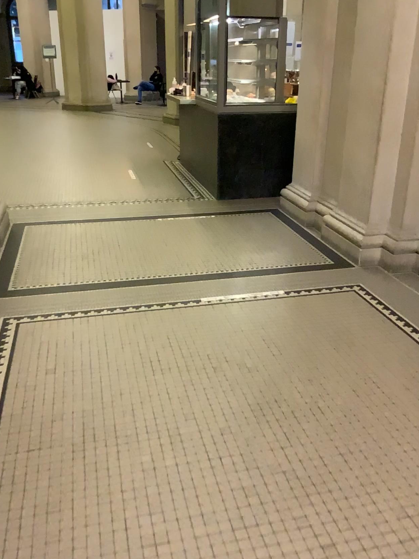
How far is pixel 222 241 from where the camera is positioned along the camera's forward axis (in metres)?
4.66

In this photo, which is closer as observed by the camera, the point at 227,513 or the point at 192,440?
the point at 227,513

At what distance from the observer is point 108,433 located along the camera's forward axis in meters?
2.28

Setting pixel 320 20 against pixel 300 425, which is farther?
pixel 320 20

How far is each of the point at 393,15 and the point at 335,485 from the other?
307 centimetres

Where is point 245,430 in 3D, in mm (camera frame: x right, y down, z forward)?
(153, 651, 2308)

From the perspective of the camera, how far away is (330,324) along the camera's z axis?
10.7 feet

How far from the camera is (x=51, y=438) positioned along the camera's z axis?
7.40 ft

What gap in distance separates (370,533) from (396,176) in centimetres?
282

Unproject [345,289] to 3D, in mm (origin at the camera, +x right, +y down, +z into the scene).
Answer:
(955, 72, 3755)

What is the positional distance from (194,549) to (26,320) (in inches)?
78.3

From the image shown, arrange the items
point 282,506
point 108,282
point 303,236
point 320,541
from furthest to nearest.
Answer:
point 303,236 → point 108,282 → point 282,506 → point 320,541

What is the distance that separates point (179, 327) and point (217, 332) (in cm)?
23

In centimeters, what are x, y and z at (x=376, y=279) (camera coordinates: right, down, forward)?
(122, 0, 392)

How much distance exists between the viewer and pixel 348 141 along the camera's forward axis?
454 cm

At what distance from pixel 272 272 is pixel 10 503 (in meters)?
2.55

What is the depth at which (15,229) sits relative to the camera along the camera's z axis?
4834mm

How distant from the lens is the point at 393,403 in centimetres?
251

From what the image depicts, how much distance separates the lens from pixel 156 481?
2023mm

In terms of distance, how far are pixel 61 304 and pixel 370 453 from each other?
2143mm

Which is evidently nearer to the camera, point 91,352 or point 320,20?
point 91,352

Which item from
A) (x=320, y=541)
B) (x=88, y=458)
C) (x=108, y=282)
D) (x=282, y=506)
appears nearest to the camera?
(x=320, y=541)

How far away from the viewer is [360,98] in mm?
4295
